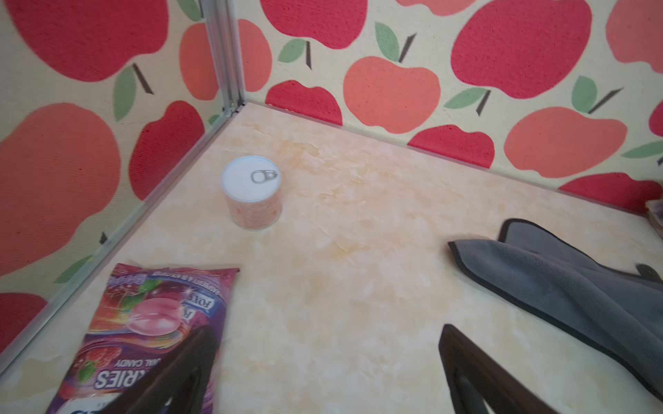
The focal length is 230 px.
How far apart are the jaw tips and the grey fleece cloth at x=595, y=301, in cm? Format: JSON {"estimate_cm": 40.1}
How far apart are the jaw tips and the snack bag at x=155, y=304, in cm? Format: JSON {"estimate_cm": 21.9}
